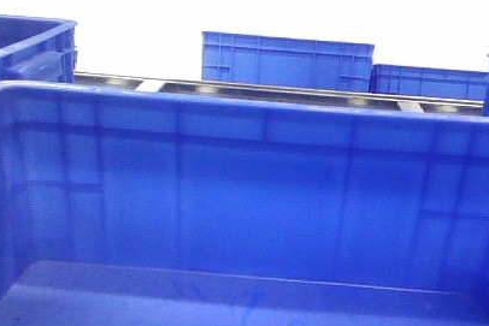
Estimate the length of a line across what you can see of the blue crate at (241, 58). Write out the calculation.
True size: about 39.5 cm
Edge pixels: (202, 55), (370, 68)
Size in the image = sqrt((370 - 202)^2 + (68 - 55)^2) = 169 px
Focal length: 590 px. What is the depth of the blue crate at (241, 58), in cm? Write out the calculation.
Depth = focal length * true size / size in the image = 590 * 39.5 / 169 = 137.9 cm
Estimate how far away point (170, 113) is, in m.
0.458
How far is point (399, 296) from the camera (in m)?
0.506
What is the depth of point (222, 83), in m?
1.096
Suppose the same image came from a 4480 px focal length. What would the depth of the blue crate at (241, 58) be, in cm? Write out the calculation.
Depth = focal length * true size / size in the image = 4480 * 39.5 / 169 = 1047.1 cm
